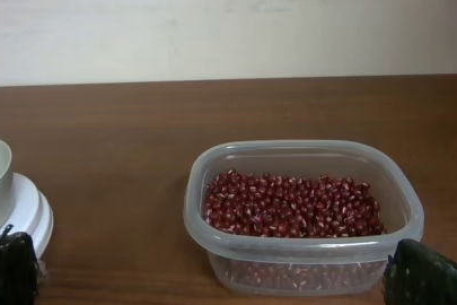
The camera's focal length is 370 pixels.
Operator: Quick one: is the bowl near (273, 267) under 100 mm wide? Write 1 for yes and 0 for no.
Robot: 0
Operator: Estimate the camera's range to the bowl near (273, 267). I need it in millimeters.
Robot: 239
